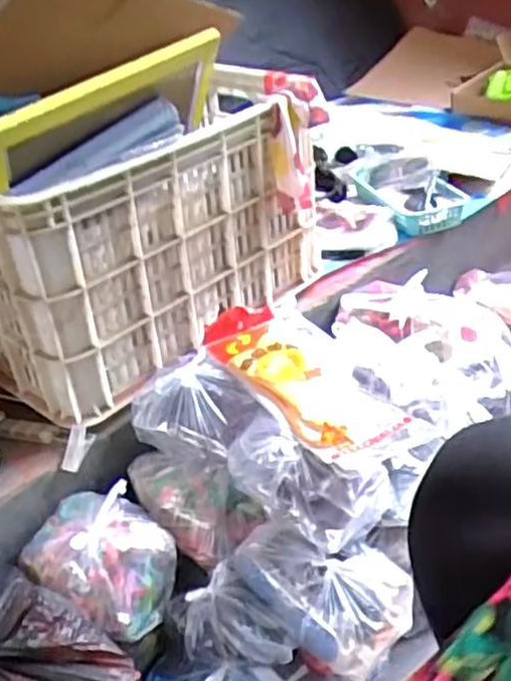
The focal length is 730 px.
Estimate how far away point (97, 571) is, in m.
0.766
